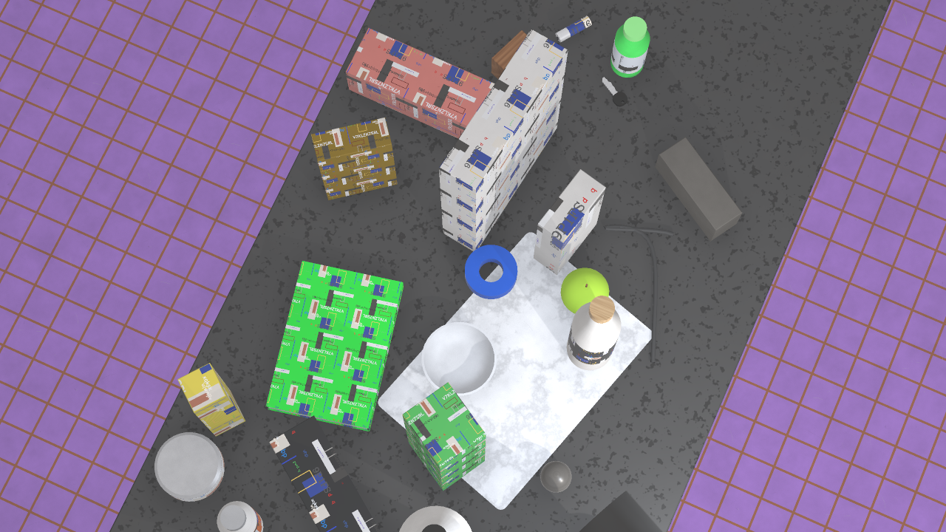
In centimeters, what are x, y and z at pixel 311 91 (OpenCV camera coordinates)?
(-29.5, -31.8, 319.7)

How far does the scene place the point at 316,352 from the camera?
7.400 feet

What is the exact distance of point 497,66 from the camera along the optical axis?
233.2cm

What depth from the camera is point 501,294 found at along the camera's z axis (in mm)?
2284

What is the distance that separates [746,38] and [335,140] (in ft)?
1.984

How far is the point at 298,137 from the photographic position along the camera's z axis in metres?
3.175

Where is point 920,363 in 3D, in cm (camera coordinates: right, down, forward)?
(78.6, 17.2, 307.2)

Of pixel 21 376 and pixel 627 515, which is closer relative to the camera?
pixel 627 515

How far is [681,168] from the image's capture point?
2.285 m

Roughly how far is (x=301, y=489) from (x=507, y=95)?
0.520 m

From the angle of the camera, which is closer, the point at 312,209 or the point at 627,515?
the point at 627,515

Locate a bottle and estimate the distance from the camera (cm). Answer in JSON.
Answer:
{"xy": [239, 518], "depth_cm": 211.4}

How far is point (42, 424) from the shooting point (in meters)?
3.045

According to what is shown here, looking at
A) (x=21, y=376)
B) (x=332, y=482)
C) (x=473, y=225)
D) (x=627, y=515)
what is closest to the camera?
(x=627, y=515)

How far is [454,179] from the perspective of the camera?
80.73 inches

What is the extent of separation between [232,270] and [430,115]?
2.969 feet

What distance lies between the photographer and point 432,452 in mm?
2023

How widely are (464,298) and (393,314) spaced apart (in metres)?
0.099
